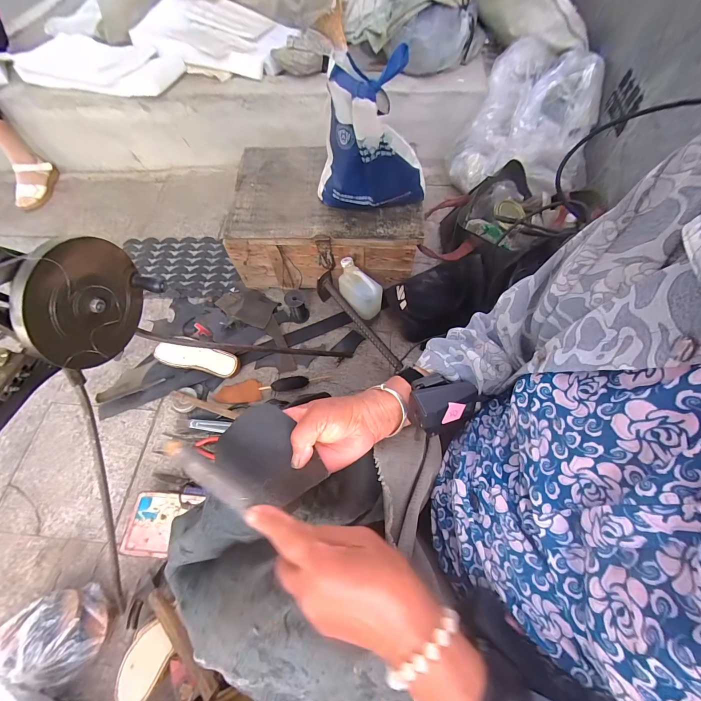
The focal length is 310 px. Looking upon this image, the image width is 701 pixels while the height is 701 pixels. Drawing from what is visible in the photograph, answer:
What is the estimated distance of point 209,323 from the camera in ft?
2.824

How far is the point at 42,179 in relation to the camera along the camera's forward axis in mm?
1090

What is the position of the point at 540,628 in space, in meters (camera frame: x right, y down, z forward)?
(0.143, 0.209, 0.235)

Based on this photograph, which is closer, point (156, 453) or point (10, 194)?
point (156, 453)

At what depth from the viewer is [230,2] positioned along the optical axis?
2.595 feet

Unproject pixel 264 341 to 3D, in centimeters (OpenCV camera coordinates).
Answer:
(-23.6, -2.5, 85.6)

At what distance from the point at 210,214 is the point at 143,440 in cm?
71.1

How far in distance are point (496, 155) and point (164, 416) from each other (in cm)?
110.0

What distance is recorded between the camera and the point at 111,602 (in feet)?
2.001

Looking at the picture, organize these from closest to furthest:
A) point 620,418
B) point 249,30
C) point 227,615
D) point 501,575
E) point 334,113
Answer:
1. point 620,418
2. point 501,575
3. point 227,615
4. point 334,113
5. point 249,30

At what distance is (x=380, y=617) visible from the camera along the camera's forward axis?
0.702 feet

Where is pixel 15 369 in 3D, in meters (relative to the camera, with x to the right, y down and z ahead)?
(-0.382, 0.022, 0.357)

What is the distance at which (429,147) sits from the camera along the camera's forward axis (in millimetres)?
925

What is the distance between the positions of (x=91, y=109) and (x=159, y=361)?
86.6 centimetres

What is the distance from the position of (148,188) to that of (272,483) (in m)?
1.215

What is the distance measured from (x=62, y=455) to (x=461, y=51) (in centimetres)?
135.7

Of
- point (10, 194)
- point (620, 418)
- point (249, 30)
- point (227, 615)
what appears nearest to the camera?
point (620, 418)

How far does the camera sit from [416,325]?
0.808 m

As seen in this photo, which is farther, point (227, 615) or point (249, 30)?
point (249, 30)

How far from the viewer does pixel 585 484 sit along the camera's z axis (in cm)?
21.3

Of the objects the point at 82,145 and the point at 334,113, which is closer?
the point at 334,113

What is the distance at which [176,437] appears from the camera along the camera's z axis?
74.9 cm

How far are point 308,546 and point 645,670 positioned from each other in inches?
7.83
